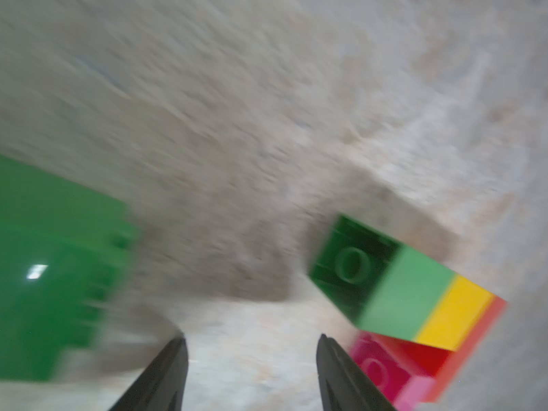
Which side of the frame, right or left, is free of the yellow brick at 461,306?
left
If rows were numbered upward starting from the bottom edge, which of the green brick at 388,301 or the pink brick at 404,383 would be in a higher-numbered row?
the green brick
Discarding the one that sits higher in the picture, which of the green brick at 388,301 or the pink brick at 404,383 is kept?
the pink brick
